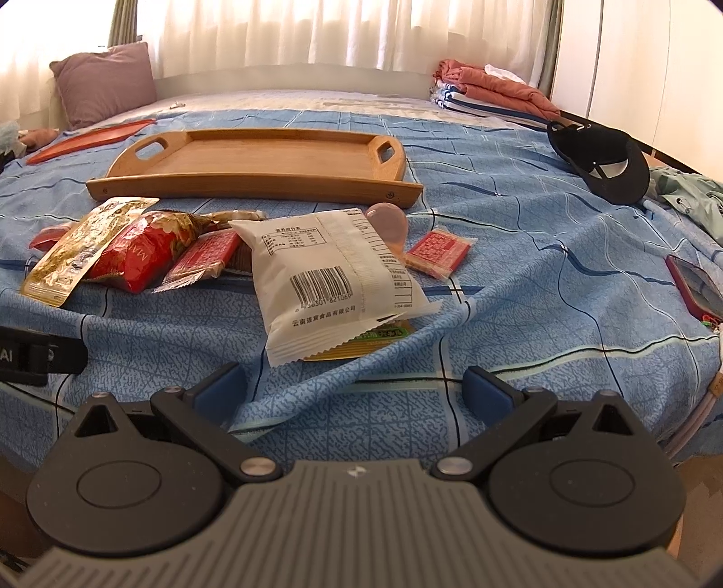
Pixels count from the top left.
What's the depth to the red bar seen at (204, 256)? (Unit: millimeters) Roughly 182 mm from the viewpoint.
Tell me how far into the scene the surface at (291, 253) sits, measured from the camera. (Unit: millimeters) About 166 mm.
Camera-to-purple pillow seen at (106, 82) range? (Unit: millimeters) It's about 994 mm away.
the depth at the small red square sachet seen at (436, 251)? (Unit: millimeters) Roughly 242 mm from the viewpoint.
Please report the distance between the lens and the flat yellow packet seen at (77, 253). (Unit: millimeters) Maybe 177 mm.
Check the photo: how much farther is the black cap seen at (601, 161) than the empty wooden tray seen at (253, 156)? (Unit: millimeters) 201 mm farther.
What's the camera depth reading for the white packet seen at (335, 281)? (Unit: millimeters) 158 mm from the camera.
